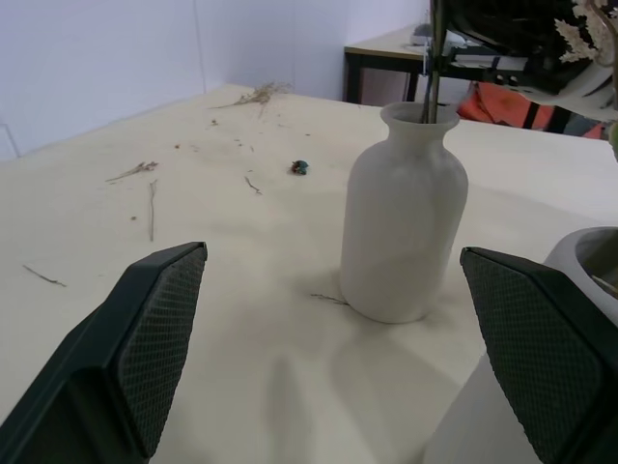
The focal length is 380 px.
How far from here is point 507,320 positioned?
81mm

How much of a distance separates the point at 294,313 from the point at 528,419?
208mm

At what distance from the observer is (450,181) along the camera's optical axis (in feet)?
0.69

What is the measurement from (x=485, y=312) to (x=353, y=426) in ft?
0.46

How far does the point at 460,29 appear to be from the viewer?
0.20 meters

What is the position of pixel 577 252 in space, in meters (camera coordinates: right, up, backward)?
(0.077, -0.006, -0.107)

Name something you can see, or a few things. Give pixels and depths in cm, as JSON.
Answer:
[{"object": "bottle-shaped vase", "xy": [403, 226], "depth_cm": 21.5}]

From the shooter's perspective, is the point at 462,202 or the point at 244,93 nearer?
the point at 462,202

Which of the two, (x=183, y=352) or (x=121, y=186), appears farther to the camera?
(x=121, y=186)

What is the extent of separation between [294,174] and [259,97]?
369 millimetres

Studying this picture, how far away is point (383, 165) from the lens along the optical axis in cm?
21.0

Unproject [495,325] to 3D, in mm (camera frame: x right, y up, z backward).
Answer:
(43, -21, -86)

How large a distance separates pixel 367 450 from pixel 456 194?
5.69 inches

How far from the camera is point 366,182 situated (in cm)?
21.7

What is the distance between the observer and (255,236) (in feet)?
1.15

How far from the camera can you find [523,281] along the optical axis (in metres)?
0.08

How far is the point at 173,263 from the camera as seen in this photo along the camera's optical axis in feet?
0.27

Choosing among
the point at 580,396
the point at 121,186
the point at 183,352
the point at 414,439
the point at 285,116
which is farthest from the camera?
the point at 285,116
